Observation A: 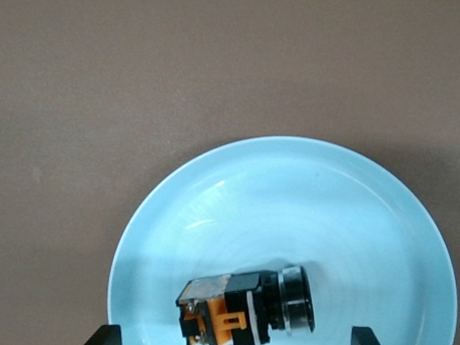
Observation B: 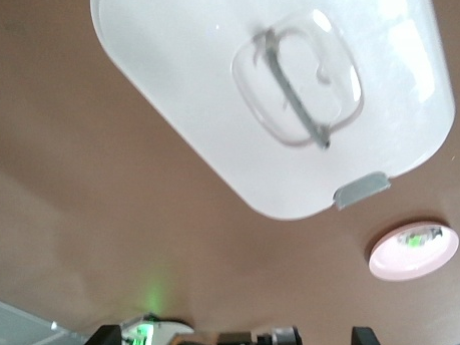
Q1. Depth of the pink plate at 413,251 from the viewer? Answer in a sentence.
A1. The camera is 0.760 m from the pink plate at 413,251.

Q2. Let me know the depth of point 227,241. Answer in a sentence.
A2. Point 227,241 sits about 0.725 m away.

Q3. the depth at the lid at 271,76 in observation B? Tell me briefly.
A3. Approximately 0.335 m.

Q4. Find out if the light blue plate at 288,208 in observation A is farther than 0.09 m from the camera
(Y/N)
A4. Y

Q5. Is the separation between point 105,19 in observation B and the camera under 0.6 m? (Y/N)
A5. Y

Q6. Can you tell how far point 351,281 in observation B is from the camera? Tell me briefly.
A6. Somewhere near 0.849 m.

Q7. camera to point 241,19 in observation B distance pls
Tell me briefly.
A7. Estimated at 0.302 m.

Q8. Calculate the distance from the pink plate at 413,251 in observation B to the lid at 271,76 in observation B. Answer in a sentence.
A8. It comes to 0.596 m.

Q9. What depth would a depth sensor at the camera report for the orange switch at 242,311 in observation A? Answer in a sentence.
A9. It's 0.185 m away.

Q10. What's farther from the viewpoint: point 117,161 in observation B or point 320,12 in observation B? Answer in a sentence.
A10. Point 117,161 in observation B is farther.

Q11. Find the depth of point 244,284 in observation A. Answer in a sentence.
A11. I'd say 0.193 m.

